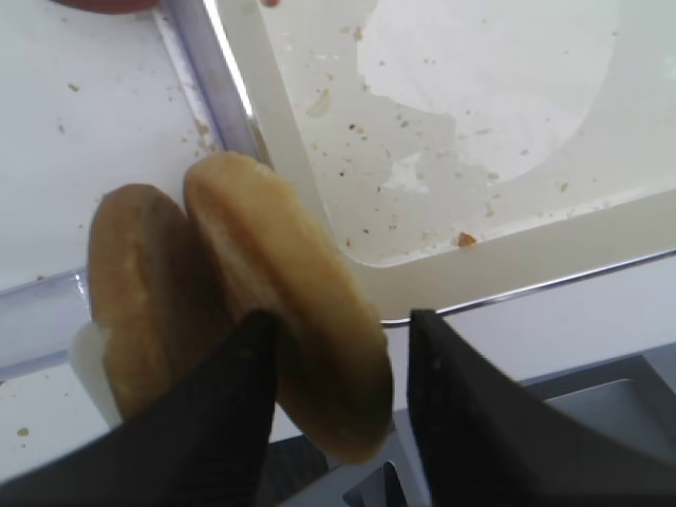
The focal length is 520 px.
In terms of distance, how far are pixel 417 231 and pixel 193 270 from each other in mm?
84

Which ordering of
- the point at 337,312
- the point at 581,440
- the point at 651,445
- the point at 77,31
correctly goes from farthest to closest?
the point at 651,445 → the point at 77,31 → the point at 337,312 → the point at 581,440

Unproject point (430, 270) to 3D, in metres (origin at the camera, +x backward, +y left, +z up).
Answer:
(-0.188, -0.033, -0.015)

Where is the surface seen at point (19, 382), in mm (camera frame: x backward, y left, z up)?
(-210, 129, -62)

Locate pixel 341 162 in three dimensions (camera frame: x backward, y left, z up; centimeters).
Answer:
(-17.7, -0.1, 2.3)

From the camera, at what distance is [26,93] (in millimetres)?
166

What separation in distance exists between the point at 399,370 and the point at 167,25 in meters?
0.156

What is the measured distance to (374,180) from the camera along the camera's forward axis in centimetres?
18.0

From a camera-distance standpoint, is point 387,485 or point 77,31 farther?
point 387,485

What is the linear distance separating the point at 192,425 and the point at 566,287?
171 millimetres

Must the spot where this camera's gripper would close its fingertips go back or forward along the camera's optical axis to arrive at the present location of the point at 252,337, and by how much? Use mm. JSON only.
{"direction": "back", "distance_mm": 19}

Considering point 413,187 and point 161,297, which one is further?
point 413,187

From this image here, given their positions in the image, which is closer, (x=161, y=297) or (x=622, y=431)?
(x=161, y=297)

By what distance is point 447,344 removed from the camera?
97 millimetres

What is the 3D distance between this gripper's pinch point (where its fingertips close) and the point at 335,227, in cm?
7.1

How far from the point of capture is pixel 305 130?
0.567ft

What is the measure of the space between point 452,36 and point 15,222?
0.528 ft

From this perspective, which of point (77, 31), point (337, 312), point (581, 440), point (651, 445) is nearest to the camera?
point (581, 440)

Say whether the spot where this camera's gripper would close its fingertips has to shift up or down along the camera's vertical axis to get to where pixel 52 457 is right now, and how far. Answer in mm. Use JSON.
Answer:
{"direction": "down", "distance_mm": 72}

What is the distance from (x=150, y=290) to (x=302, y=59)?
0.091 m

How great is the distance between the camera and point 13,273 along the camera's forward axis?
19.0cm

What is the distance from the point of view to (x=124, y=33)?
0.161 m

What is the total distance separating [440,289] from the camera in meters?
0.180

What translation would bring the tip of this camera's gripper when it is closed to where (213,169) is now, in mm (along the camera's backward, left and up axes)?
(0, 30, 42)

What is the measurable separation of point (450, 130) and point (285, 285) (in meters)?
0.097

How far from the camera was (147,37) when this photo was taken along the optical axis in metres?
0.162

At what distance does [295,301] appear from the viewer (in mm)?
104
